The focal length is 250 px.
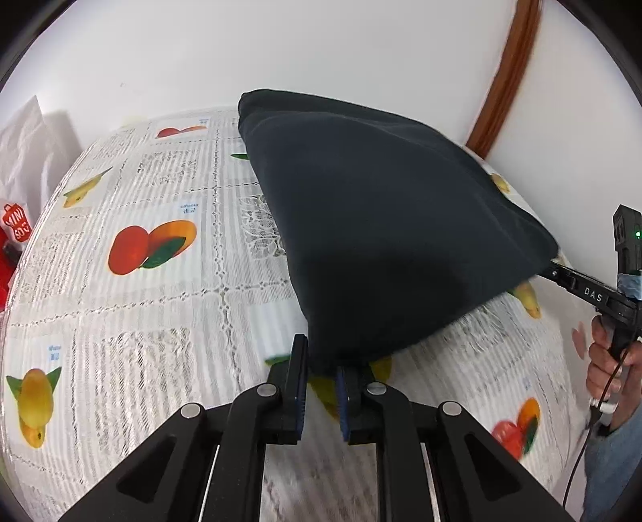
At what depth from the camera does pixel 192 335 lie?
0.133 metres

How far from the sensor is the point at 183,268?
15.9 centimetres

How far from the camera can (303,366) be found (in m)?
0.092

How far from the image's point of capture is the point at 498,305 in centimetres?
19.4

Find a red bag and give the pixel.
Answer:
(3,271)

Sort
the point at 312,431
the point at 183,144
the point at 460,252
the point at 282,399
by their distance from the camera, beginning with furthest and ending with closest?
1. the point at 183,144
2. the point at 460,252
3. the point at 312,431
4. the point at 282,399

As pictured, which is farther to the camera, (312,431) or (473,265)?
(473,265)

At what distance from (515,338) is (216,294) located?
0.264 m

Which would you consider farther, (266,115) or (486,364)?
(266,115)

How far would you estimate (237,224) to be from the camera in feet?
0.634

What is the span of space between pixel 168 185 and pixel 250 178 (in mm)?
90

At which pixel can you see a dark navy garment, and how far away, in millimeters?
[384, 225], 135 millimeters

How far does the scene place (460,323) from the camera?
173mm

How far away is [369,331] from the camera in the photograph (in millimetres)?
112

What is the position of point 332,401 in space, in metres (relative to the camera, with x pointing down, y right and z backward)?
(0.071, 0.008, -0.126)

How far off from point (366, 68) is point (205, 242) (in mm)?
463

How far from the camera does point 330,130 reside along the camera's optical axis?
0.185m

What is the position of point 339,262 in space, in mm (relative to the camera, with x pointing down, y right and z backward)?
(-7, 10, -121)

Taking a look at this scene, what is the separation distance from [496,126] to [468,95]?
0.134 meters
